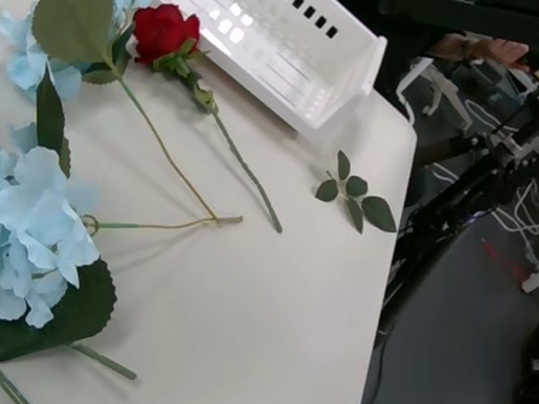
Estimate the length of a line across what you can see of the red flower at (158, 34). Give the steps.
Real span ~ 7.6 cm
Opposite edges: (135, 37), (198, 30)
Span in the image = sqrt((198 - 135)**2 + (37 - 30)**2) = 63 px
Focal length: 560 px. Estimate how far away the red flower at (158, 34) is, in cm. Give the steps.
Distance from the camera = focal length * real span / span in the image = 560 * 7.6 / 63 = 67.6 cm
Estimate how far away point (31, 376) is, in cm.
37.8
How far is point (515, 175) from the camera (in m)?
1.05
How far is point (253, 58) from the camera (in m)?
0.85
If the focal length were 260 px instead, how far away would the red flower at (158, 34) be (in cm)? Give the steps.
Distance from the camera = focal length * real span / span in the image = 260 * 7.6 / 63 = 31.4 cm
